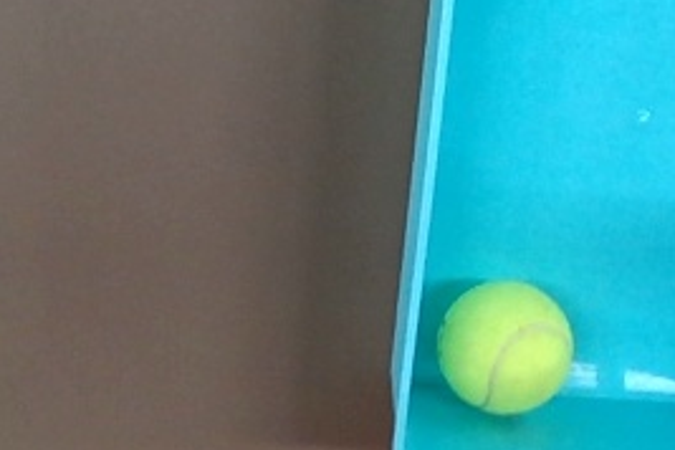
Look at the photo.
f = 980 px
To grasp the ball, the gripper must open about 63 millimetres.
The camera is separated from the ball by 461 millimetres.
